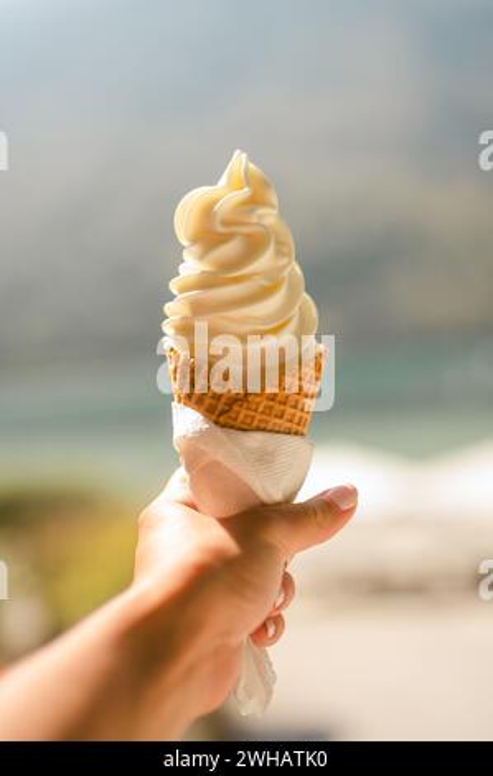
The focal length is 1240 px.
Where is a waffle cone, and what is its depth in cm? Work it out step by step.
Location: (251, 403)
Edges: (173, 390), (312, 405)
Size in pixels = sqrt((312 - 173)**2 + (405 - 390)**2) = 140 px
Real size ~ 5.9 cm
Distance from the camera = focal length * real size / size in pixels = 1240 * 5.9 / 140 = 52.3 cm
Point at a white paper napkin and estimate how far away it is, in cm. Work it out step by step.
Location: (233, 492)
Edges: (233, 430), (262, 710)
Size in pixels = sqrt((262 - 233)**2 + (710 - 430)**2) = 281 px
Real size ~ 11.9 cm
Distance from the camera = focal length * real size / size in pixels = 1240 * 11.9 / 281 = 52.5 cm
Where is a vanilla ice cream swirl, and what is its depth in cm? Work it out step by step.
Location: (238, 263)
Edges: (234, 152), (246, 340)
Size in pixels = sqrt((246 - 234)**2 + (340 - 152)**2) = 188 px
Real size ~ 8.1 cm
Distance from the camera = focal length * real size / size in pixels = 1240 * 8.1 / 188 = 53.4 cm
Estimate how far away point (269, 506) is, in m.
0.525
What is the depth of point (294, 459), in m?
0.533
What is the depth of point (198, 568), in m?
0.501
